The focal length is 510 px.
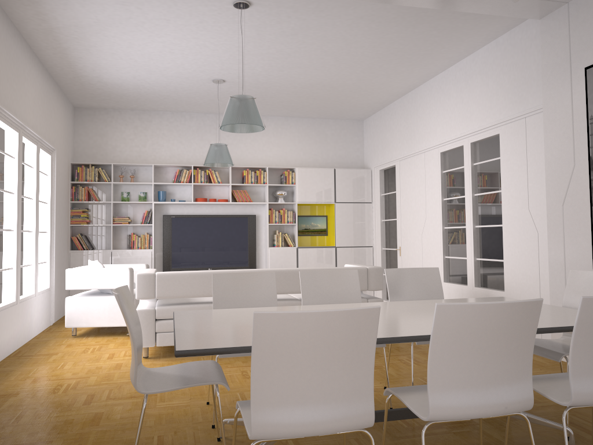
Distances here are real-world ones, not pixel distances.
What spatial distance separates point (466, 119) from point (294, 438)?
563 cm

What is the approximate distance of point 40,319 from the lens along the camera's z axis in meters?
6.61

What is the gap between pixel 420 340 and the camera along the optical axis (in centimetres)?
238

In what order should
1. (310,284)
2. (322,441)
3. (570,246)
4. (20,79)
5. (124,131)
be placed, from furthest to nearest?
(124,131), (20,79), (570,246), (310,284), (322,441)

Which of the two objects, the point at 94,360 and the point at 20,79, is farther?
the point at 20,79

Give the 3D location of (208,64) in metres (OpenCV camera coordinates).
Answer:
(-1.17, -1.96, 6.82)

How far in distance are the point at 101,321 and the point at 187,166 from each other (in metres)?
3.62

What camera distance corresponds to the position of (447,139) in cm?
709

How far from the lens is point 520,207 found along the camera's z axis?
5.65m

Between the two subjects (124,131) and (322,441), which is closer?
(322,441)

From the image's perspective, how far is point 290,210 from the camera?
9694 millimetres

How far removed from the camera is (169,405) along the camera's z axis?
365 centimetres

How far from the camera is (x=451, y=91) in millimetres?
7035

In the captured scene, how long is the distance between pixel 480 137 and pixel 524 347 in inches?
186

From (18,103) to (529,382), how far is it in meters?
5.70

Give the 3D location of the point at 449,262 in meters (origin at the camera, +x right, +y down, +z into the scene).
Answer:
(2.13, 0.71, 7.18)

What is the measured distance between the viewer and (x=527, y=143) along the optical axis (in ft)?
18.2

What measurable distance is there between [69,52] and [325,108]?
14.4ft

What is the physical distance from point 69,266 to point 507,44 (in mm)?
7248

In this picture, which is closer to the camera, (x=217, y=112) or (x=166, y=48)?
(x=166, y=48)

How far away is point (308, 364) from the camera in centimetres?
185

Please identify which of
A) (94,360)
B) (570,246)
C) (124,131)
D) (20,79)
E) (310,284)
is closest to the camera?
(310,284)

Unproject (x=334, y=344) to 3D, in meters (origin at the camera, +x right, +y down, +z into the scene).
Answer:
(0.14, 0.48, 1.86)
